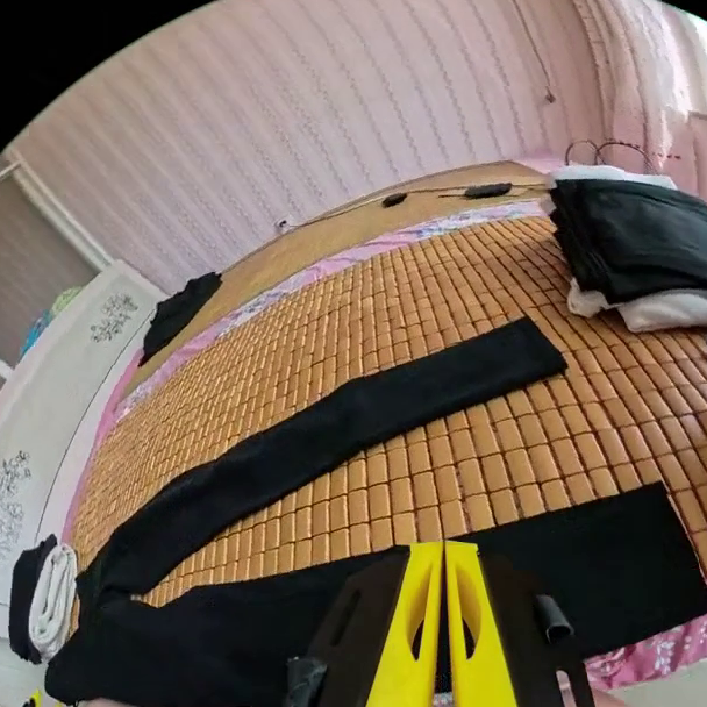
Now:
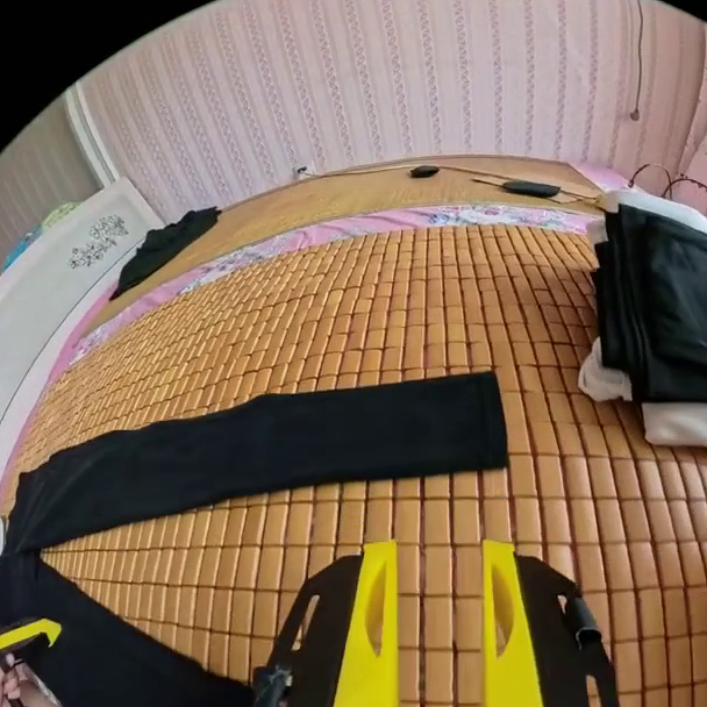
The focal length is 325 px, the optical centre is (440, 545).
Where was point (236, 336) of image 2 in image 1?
[293, 346]
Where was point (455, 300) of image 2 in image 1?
[461, 282]
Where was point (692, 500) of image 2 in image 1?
[679, 361]
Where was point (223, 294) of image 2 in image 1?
[264, 325]
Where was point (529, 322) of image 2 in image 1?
[521, 282]
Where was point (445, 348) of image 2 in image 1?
[466, 312]
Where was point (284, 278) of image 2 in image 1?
[316, 301]
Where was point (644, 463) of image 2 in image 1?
[633, 344]
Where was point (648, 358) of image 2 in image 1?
[608, 273]
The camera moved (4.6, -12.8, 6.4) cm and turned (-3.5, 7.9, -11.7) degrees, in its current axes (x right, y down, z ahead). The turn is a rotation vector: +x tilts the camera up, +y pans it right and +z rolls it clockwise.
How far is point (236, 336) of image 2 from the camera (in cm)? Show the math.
Match in image 1: (293, 346)
Lens distortion: too large to triangulate
Depth by eye ~ 35.2 cm
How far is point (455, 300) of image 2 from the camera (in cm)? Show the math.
Match in image 1: (461, 282)
Lens distortion: too large to triangulate
Depth by eye ~ 32.5 cm
